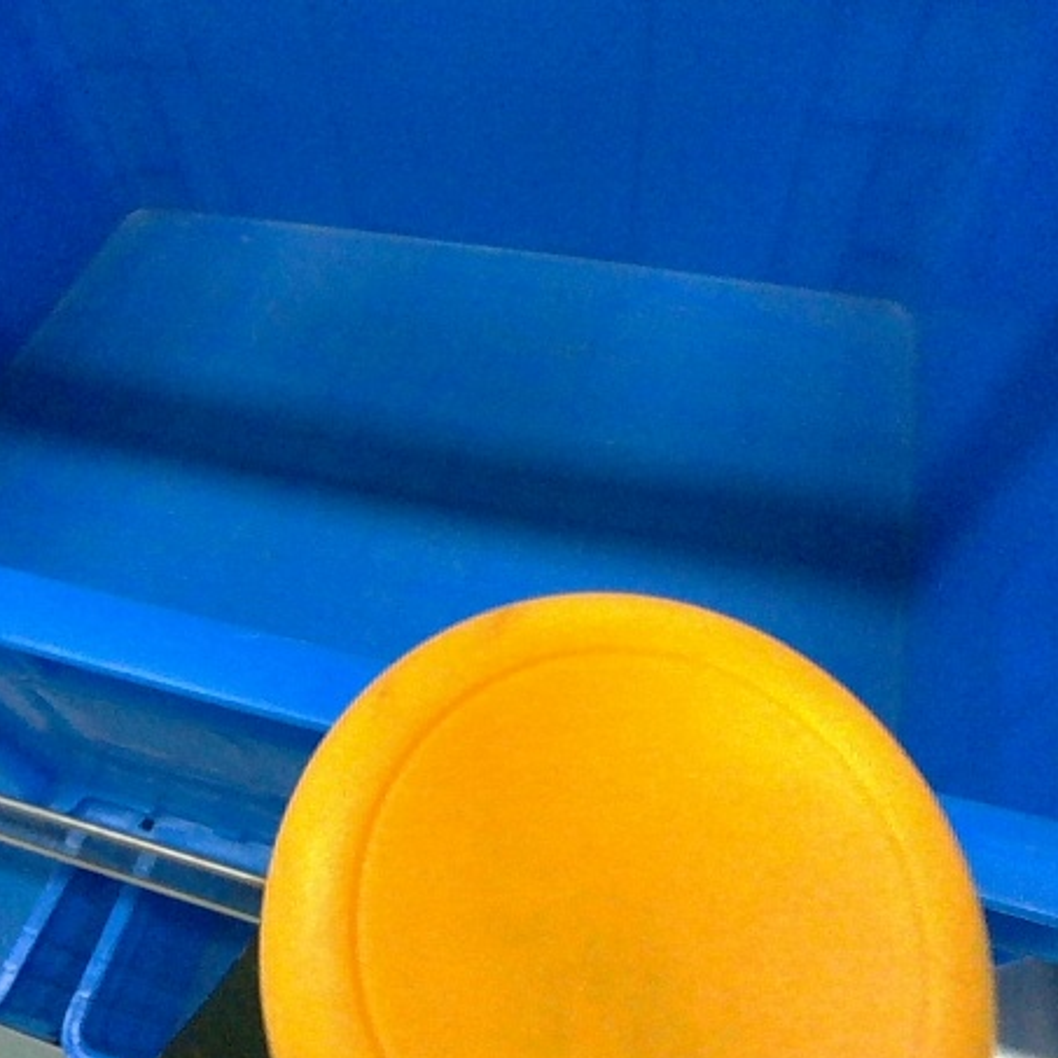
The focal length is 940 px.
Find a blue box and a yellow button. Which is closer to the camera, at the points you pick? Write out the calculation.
Blue box: at (33, 613), depth ~ 17.2 cm
Yellow button: at (627, 872), depth ~ 6.9 cm
Comparison: 6.9 < 17.2
Closer: yellow button
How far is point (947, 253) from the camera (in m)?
0.378
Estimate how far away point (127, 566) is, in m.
0.383
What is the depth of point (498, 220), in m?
0.449
